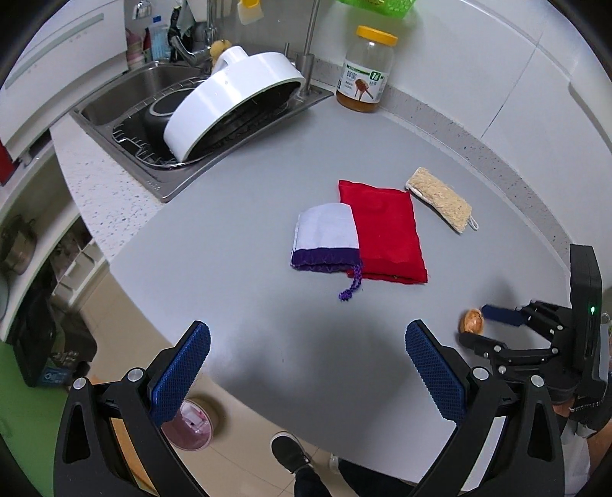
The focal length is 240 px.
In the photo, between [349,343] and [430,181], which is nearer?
[349,343]

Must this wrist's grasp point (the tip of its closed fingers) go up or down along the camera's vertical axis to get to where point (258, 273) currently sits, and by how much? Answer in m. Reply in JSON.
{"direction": "up", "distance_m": 0.021}

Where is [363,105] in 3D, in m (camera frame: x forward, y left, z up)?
(0.367, -0.103, 0.287)

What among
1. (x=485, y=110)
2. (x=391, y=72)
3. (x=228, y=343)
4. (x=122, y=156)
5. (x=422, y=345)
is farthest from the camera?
(x=391, y=72)

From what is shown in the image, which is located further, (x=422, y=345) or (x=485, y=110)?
(x=485, y=110)

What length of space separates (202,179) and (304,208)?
0.421ft

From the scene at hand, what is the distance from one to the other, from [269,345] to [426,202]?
271 millimetres

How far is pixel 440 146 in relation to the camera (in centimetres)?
38.6

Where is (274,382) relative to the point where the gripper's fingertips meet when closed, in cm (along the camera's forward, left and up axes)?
(3.9, 2.7, -6.5)

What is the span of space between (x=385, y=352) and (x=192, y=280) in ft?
0.613

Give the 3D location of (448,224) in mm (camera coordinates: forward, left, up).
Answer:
(281, -194, 46)

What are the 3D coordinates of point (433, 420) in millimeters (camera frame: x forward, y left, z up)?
(165, -123, -159)

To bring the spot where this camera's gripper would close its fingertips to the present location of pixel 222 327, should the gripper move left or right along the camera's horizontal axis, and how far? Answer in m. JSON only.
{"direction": "left", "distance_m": 0.072}

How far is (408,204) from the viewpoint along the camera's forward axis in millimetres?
269

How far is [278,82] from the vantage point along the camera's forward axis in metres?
0.216

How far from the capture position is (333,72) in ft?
1.311

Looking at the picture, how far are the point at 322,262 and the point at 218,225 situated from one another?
0.365 feet

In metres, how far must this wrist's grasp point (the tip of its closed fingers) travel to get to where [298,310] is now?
0.070

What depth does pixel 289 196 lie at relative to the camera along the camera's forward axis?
0.256 meters

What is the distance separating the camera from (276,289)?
8.08 inches

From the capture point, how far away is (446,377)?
0.221ft

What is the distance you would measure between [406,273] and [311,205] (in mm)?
124

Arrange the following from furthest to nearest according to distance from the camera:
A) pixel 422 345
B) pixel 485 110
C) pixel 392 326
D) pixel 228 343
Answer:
pixel 485 110 → pixel 392 326 → pixel 228 343 → pixel 422 345

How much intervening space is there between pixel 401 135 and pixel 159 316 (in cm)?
45.7

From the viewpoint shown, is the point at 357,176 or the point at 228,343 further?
the point at 357,176

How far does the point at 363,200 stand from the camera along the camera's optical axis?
0.862 feet

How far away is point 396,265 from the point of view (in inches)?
8.80
